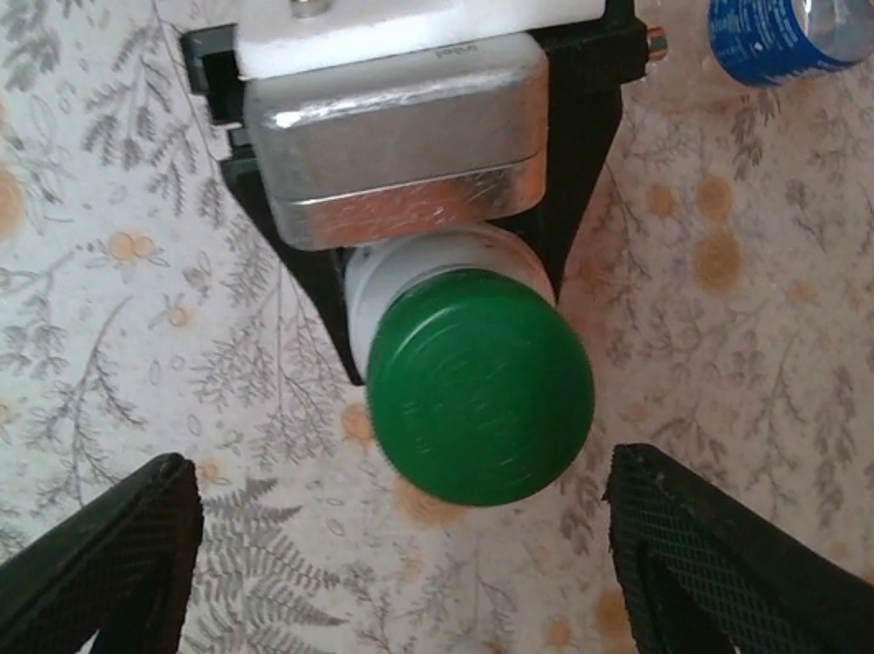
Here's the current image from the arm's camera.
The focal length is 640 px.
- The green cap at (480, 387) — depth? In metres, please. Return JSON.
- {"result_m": 0.108}
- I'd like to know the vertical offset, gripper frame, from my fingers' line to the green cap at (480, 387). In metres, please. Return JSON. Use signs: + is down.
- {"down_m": -0.005}
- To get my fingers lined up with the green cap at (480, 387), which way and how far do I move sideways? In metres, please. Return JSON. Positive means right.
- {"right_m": 0.013}
